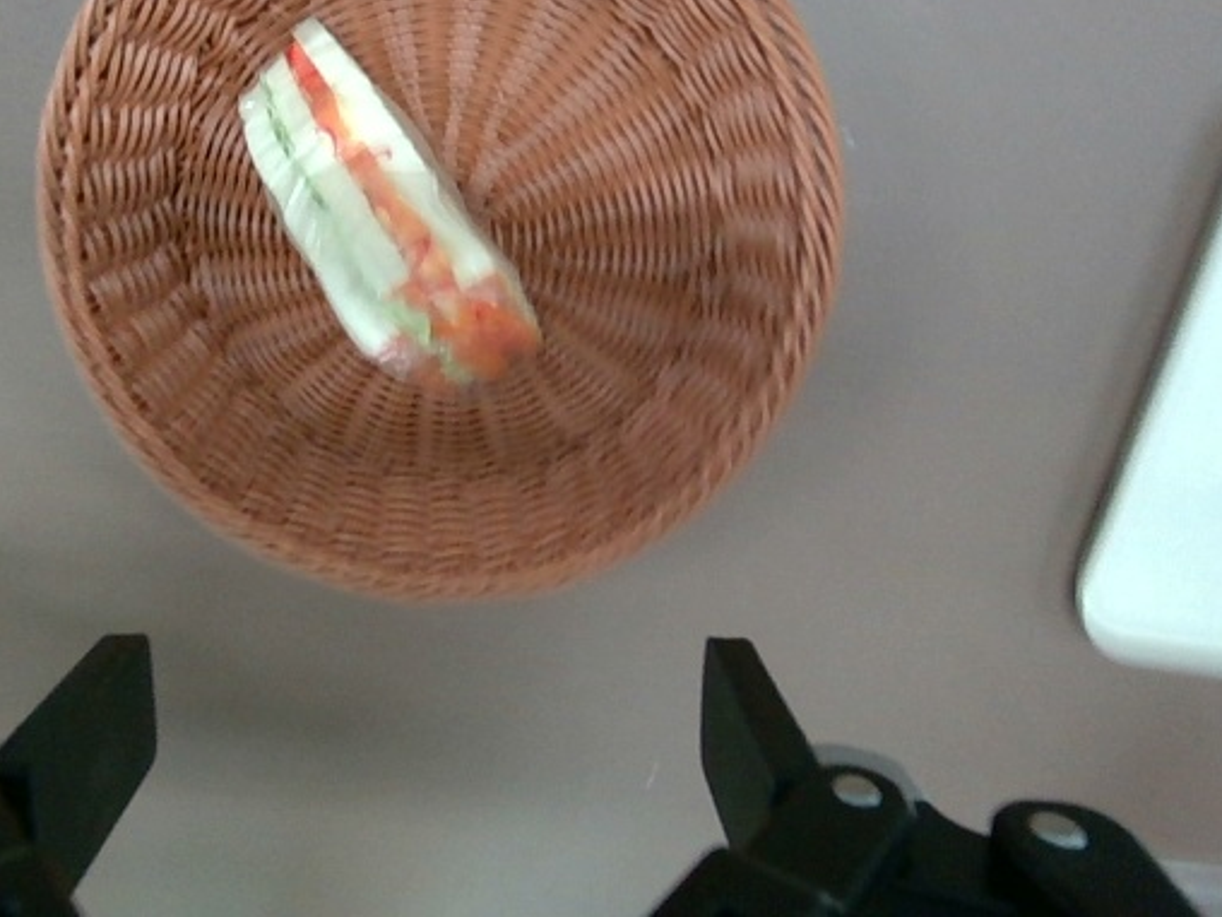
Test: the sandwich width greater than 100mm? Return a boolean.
false

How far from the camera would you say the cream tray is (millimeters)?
421

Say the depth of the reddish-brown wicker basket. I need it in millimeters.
367

